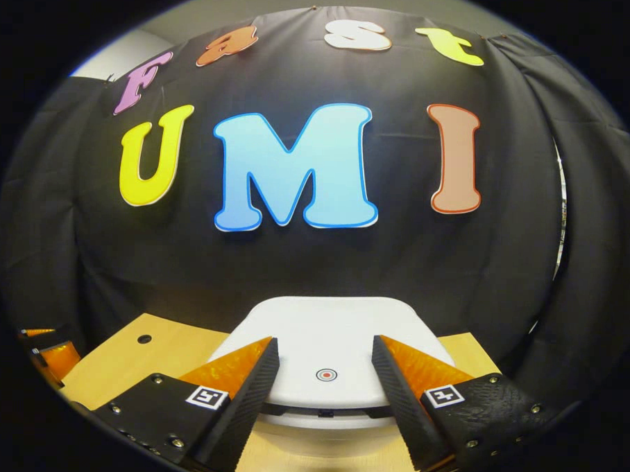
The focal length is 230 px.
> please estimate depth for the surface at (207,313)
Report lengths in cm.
54.6 cm.
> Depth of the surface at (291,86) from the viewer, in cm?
39.2 cm.
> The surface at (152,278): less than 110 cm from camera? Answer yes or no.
Yes.
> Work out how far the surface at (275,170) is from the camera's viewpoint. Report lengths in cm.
41.4 cm.
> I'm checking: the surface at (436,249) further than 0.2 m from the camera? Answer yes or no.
Yes.
